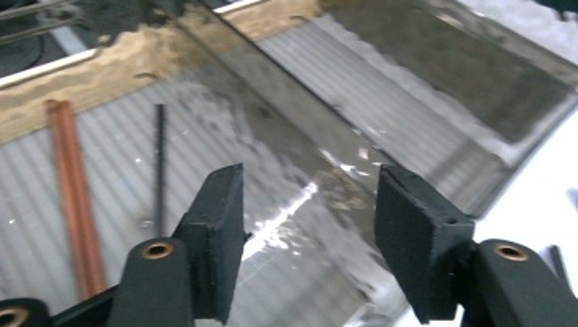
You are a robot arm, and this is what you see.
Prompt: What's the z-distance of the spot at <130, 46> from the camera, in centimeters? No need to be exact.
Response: Around 26 cm.

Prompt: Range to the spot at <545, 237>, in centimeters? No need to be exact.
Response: Around 25 cm.

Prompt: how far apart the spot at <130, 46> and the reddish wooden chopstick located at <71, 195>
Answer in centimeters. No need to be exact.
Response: Around 12 cm.

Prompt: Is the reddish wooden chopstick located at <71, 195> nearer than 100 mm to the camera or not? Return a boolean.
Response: False

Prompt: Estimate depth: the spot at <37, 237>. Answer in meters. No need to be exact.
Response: Around 0.19 m.

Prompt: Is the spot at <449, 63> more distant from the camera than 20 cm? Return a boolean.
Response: True

